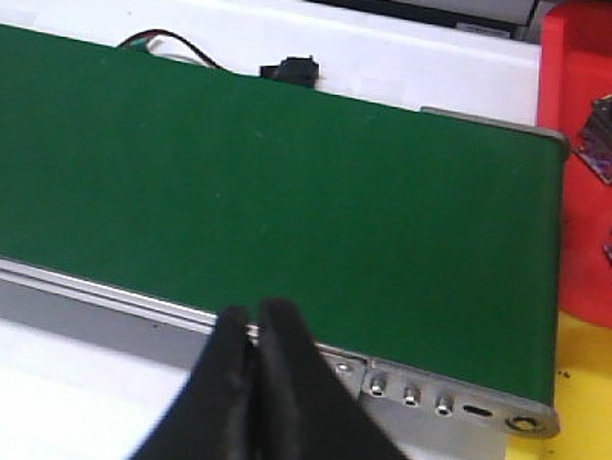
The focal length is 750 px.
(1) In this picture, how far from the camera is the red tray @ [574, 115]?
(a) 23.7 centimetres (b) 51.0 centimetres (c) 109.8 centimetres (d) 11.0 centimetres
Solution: (b) 51.0 centimetres
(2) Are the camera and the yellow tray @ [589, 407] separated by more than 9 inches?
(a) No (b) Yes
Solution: (b) Yes
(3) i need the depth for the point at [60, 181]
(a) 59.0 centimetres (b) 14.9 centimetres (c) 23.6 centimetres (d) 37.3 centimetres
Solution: (d) 37.3 centimetres
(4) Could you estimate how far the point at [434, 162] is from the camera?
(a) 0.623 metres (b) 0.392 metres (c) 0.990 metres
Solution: (b) 0.392 metres
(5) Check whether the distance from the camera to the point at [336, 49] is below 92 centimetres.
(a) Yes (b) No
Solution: (a) Yes
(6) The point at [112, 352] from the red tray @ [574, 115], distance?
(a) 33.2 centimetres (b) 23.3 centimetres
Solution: (a) 33.2 centimetres
